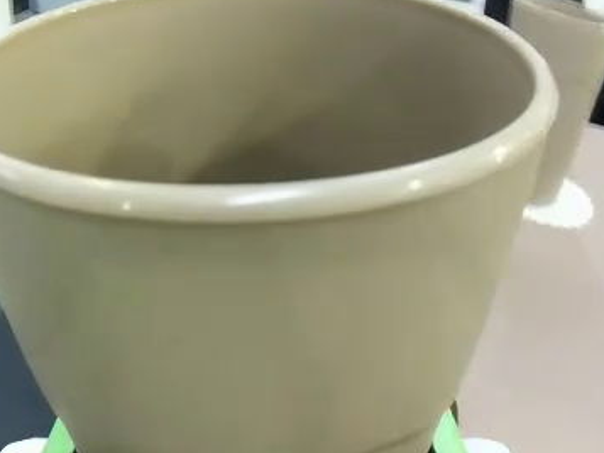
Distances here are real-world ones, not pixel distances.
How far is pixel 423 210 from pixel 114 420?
45mm

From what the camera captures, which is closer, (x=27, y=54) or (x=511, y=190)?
(x=511, y=190)

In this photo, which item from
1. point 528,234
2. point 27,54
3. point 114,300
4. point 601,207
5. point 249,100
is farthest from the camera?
point 601,207

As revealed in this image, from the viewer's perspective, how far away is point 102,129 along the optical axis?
108 mm

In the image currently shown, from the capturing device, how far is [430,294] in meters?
0.064

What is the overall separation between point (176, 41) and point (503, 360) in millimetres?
289

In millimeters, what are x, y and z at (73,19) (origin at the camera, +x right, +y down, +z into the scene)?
(-38, -35, 95)

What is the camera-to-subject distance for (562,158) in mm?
455

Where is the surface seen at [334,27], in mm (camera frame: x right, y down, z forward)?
(6, -37, 111)

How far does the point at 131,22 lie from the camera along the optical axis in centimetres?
10.4

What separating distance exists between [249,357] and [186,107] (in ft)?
0.228

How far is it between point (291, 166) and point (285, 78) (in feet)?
0.062

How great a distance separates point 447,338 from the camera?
7.2cm

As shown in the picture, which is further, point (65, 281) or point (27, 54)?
point (27, 54)

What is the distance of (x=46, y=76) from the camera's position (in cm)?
9.3

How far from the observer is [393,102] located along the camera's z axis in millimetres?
111

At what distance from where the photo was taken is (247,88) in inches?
4.69

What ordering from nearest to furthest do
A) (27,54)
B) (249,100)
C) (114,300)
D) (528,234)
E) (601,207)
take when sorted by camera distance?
(114,300)
(27,54)
(249,100)
(528,234)
(601,207)

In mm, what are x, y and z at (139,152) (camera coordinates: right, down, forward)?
(-32, -14, 117)

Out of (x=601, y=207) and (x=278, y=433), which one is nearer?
(x=278, y=433)

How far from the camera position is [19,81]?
88mm

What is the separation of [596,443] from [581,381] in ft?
0.152

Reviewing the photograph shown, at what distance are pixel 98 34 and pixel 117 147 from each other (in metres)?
0.023
